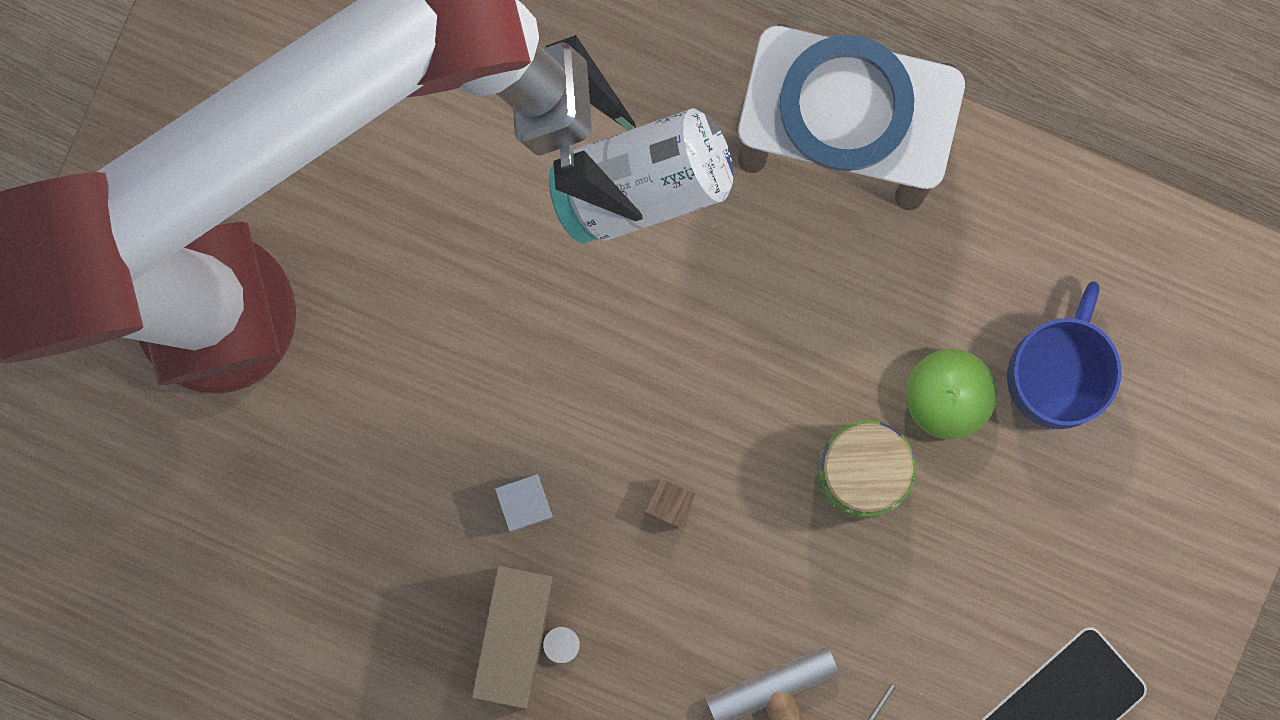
How far off is the mug located at (1065, 369) from point (531, 598)?
(A) 1.0 m
(B) 0.5 m
Answer: B
What's the camera's distance to the jar located at (652, 175)?
(A) 1.6 m
(B) 4.0 m
(C) 2.5 m
Answer: B
Taking point (307, 61) as the reference, how far behind it is the mug located at (1065, 369) in depth?
(A) 0.7 m
(B) 1.1 m
Answer: A
Estimate the camera's range to the box located at (513, 637).
(A) 4.3 m
(B) 6.8 m
(C) 10.8 m
(D) 17.0 m
Answer: A
